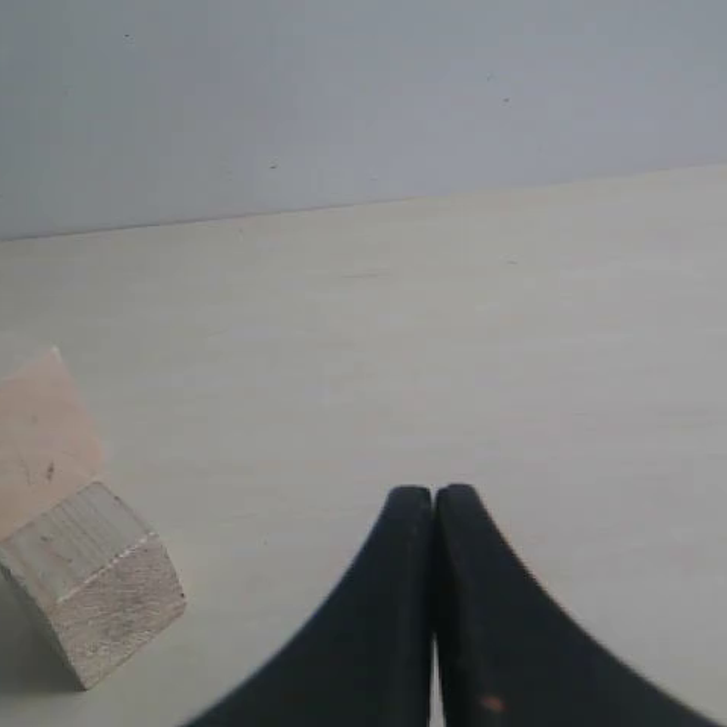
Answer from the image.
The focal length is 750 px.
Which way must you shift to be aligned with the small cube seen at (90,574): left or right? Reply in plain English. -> left
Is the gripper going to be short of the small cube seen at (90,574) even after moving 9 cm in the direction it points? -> yes
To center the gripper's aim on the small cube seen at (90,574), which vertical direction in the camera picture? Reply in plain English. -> Down, in the camera frame.
